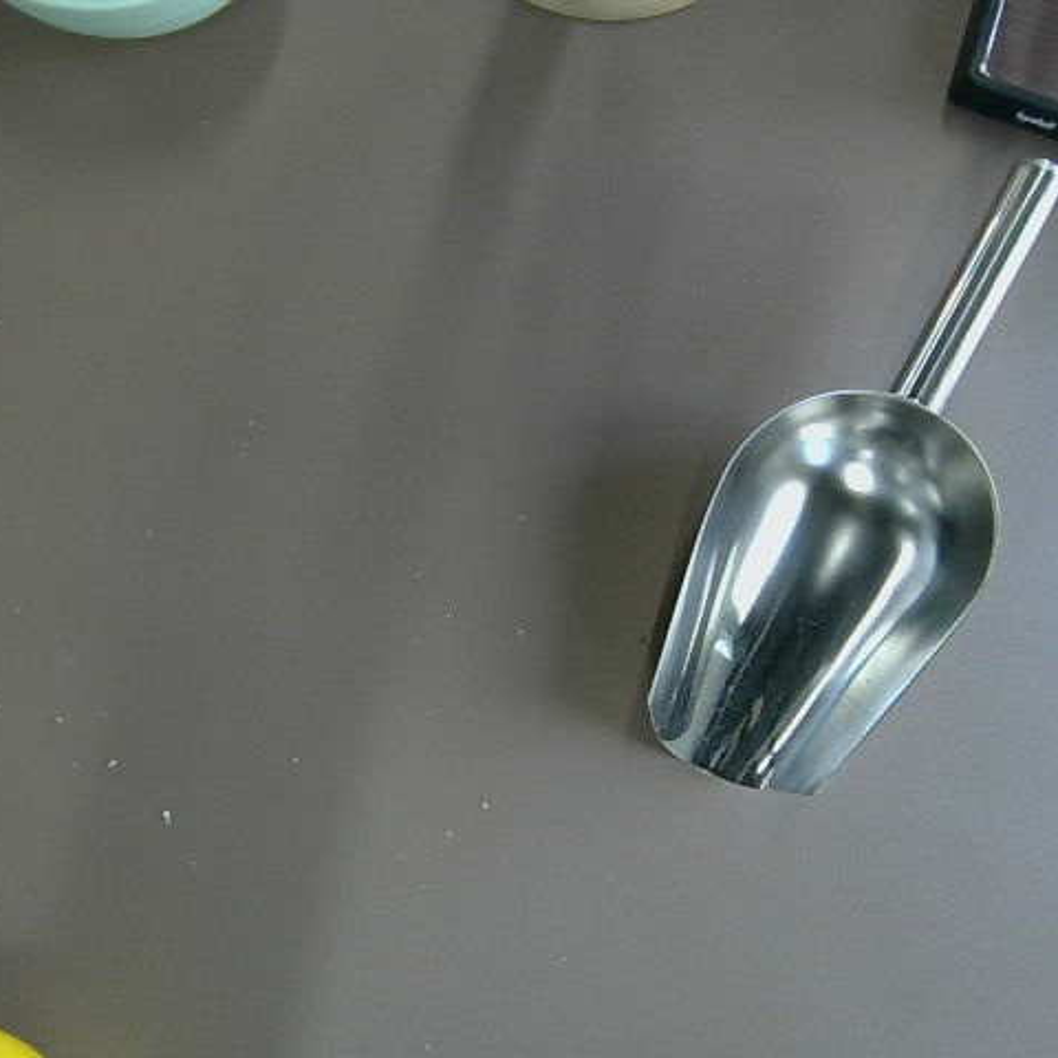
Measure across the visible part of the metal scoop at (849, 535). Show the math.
Actual span ≈ 23.5 cm
Edge pixels: (728, 778), (1037, 159)
Apparent span = √((1037 - 728)² + (778 - 159)²) = 692 px
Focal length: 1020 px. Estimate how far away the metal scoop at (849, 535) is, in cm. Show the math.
Distance from the camera = focal length · actual span / apparent span = 1020 · 23.5 / 692 = 34.6 cm
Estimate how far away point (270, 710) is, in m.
0.368
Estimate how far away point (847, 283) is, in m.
0.393
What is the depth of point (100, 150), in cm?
38.0
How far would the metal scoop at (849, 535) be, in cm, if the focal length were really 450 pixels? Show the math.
Distance from the camera = focal length · actual span / apparent span = 450 · 23.5 / 692 = 15.3 cm
